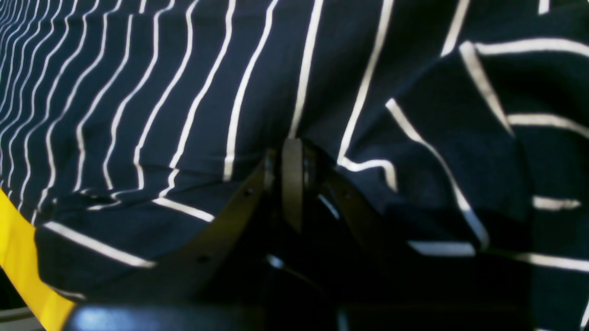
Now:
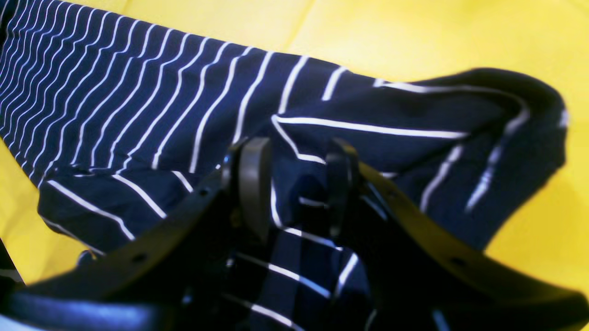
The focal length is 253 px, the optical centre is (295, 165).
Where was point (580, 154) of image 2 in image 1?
out of view
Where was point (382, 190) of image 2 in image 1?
on the gripper
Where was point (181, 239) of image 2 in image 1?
on the gripper
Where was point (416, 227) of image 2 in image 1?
on the gripper
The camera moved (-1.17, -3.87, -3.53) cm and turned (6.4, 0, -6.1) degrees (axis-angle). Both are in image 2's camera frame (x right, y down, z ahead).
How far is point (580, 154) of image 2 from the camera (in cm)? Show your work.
In image 1: out of view, so can't triangulate
Depth ~ 12.9 cm
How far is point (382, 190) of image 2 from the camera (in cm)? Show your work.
In image 1: it moves with the camera, so can't triangulate
Depth ~ 8.3 cm
